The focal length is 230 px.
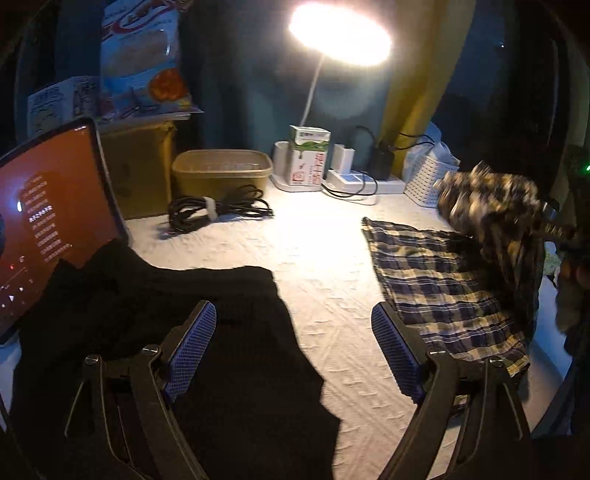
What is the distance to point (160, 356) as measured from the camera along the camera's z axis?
0.067 m

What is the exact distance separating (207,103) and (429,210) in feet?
1.705

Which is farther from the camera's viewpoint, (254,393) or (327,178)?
(327,178)

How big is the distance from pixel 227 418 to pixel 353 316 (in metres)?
0.155

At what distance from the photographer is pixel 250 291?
0.656 ft

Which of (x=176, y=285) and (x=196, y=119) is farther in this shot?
(x=196, y=119)

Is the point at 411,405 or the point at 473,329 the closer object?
the point at 411,405

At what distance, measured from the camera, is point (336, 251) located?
0.980ft

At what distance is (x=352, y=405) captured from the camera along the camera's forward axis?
14.6cm

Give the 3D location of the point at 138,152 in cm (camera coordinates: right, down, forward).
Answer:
(-20.4, -11.6, 23.1)

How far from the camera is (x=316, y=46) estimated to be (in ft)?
0.858

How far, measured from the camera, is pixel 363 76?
1.041 feet

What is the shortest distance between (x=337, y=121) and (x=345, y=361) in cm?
41.1

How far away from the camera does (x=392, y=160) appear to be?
0.452m

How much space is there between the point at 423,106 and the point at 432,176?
16.2 centimetres

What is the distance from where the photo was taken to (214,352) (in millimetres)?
150

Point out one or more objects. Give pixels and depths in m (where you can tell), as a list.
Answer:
- black garment [246, 345]: 0.160 m
- basket [424, 181]: 0.440 m
- plaid pants [443, 280]: 0.263 m
- white bedspread [325, 266]: 0.272 m
- cable coil [217, 212]

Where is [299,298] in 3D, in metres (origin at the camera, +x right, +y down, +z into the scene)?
(0.004, 0.060, 0.230)
